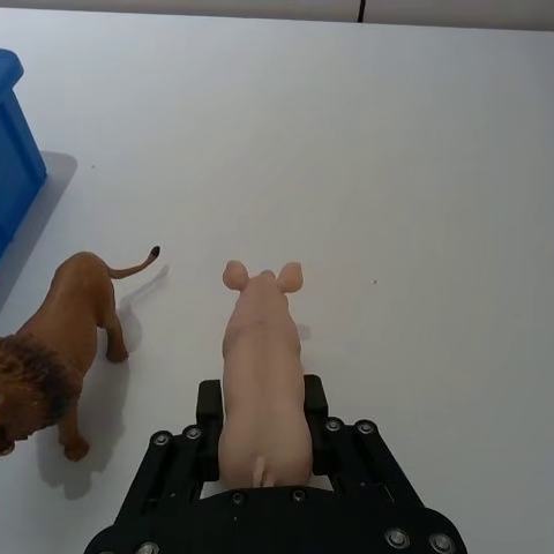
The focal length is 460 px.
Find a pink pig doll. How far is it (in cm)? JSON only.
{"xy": [260, 347], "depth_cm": 15.7}
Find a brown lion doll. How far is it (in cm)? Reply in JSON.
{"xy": [43, 359], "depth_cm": 13.9}
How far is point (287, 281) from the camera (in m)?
0.180
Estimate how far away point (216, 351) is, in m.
0.206
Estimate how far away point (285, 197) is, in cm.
26.6
